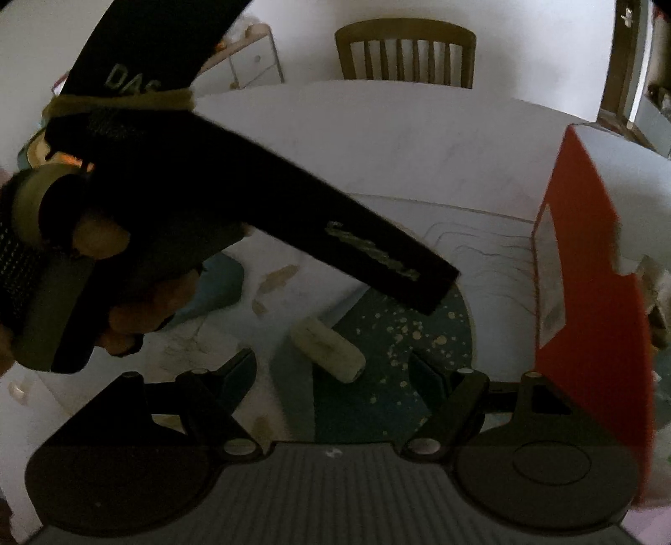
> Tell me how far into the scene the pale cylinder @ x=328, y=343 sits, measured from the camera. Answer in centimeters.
18.6
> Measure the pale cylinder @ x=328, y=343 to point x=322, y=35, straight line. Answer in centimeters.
106.2
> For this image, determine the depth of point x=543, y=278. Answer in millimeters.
167
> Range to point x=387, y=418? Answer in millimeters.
158
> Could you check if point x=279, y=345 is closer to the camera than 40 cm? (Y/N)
Y
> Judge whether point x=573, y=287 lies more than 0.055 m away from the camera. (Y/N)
Y
